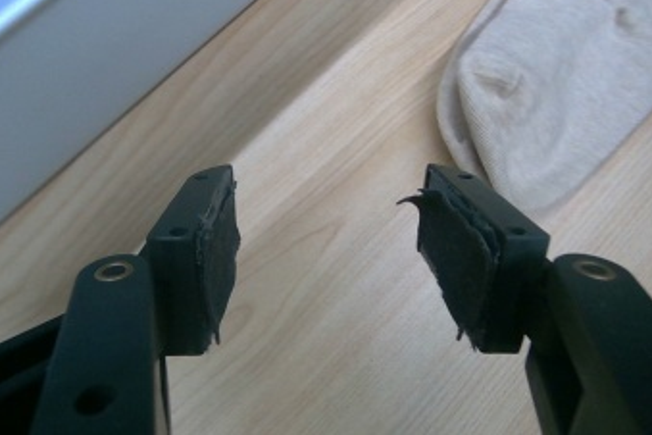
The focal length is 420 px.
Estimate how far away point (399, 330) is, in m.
0.17
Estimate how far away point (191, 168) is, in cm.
17.3
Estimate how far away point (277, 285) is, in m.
0.17
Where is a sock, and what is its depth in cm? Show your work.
Location: (564, 79)
Edges: (491, 0), (644, 116)
Apparent size = √((644 - 491)² + (116 - 0)²) = 192 px
Real size ≈ 8.5 cm
Depth = focal length · real size / apparent size = 420 · 8.5 / 192 = 18.6 cm
